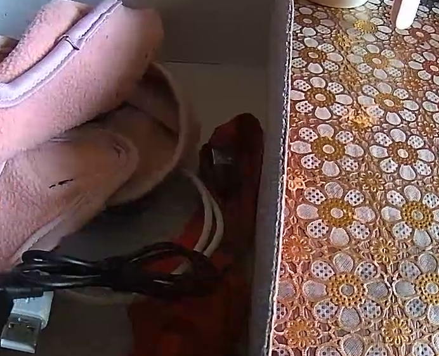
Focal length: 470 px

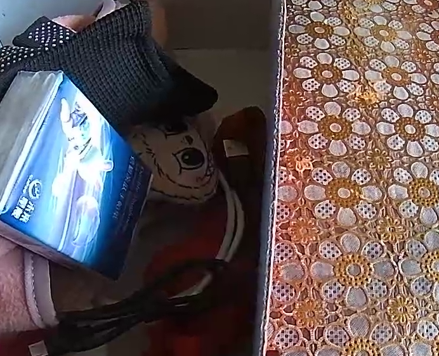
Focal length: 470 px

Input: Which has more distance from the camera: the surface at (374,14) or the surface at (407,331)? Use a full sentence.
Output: Ranking the surface at (407,331) and the surface at (374,14) by depth, the farther comes out as the surface at (374,14).
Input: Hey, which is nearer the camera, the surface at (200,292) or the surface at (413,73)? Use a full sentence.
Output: Of the surface at (200,292) and the surface at (413,73), the camera is closer to the surface at (200,292).
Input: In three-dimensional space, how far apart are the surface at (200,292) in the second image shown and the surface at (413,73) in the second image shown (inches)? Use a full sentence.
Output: The surface at (413,73) in the second image shown lies at a distance from the surface at (200,292) in the second image shown of about 7.7 inches.
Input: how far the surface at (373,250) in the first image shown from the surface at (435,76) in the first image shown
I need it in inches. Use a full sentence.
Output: The surface at (373,250) in the first image shown and the surface at (435,76) in the first image shown sit about 6.2 inches from each other.
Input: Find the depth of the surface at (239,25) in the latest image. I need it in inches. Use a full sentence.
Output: The depth of the surface at (239,25) in the latest image is 11.1 inches.
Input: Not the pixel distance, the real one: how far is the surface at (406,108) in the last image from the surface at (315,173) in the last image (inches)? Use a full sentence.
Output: The direct distance between the surface at (406,108) in the last image and the surface at (315,173) in the last image works out to 3.0 inches.
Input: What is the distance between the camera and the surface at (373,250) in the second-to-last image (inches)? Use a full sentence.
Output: The distance from the camera to the surface at (373,250) in the second-to-last image is 8.4 inches.
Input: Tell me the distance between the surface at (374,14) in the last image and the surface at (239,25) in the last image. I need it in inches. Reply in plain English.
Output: Straight-line distance, the surface at (374,14) in the last image to the surface at (239,25) in the last image: 4.1 inches.
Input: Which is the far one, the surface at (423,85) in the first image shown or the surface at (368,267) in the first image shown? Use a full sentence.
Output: From the camera's viewpoint, the farther of the surface at (423,85) in the first image shown and the surface at (368,267) in the first image shown is the surface at (423,85) in the first image shown.
